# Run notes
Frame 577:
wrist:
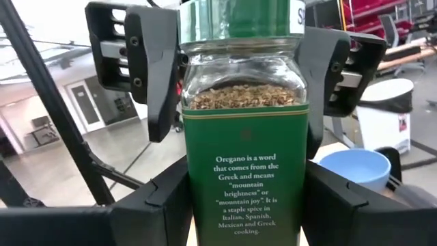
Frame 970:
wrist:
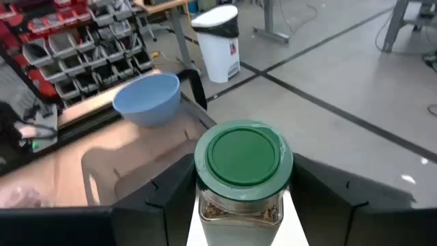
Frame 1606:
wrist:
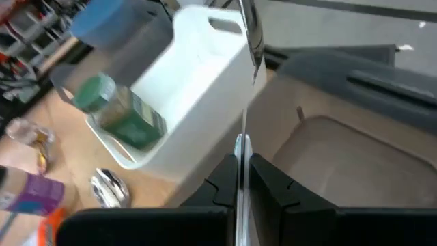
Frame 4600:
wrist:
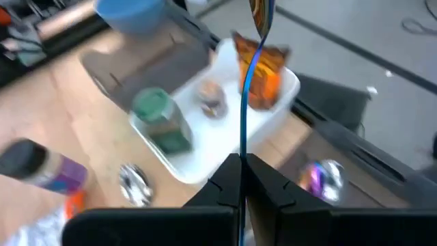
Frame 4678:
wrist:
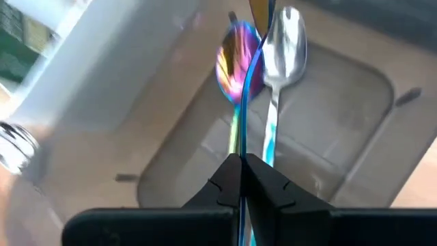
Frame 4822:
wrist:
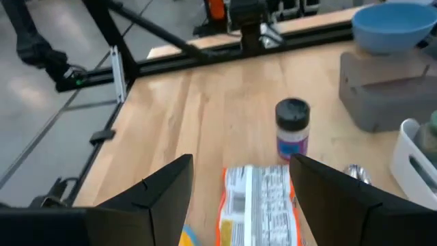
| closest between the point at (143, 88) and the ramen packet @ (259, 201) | ramen packet @ (259, 201) |
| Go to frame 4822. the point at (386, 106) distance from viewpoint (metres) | 0.3 |
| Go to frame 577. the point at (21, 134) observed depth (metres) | 4.2 |
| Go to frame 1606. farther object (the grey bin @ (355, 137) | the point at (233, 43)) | point at (233, 43) |
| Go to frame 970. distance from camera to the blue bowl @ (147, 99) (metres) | 0.5 |
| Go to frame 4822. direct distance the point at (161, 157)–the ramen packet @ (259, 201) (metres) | 0.2 |
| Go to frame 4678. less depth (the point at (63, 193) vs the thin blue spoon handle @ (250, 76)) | thin blue spoon handle @ (250, 76) |
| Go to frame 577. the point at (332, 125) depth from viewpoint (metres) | 2.7 |
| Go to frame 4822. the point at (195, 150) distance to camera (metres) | 0.4 |
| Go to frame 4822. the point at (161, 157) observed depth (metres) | 0.4 |
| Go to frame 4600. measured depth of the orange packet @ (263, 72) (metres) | 0.3 |
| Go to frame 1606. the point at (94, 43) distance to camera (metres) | 0.5 |
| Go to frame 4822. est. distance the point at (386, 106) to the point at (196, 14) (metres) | 3.3 |
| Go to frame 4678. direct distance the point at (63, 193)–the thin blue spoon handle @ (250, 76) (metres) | 0.2 |
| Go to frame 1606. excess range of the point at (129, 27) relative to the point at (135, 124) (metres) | 0.2 |
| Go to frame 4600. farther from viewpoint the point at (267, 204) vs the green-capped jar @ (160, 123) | green-capped jar @ (160, 123) |
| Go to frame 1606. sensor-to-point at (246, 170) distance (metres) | 0.1 |
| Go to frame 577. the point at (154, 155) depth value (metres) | 3.7 |
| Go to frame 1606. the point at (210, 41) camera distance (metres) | 0.3 |
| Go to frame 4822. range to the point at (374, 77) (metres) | 0.4 |
